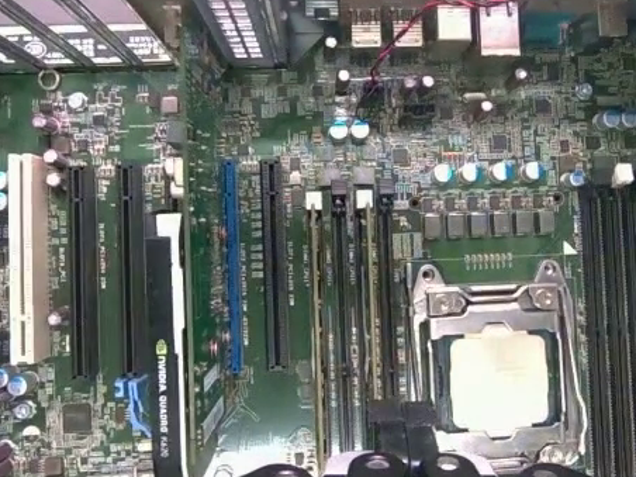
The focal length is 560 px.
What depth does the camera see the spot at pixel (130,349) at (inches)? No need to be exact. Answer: 10 in
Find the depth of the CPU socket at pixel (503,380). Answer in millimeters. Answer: 239 mm
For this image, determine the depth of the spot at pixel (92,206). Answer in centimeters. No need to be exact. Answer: 25 cm
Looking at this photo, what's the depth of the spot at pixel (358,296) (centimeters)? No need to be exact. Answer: 25 cm
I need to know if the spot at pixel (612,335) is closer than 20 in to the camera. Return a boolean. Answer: True
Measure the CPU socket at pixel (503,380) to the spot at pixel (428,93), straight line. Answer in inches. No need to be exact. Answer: 5 in
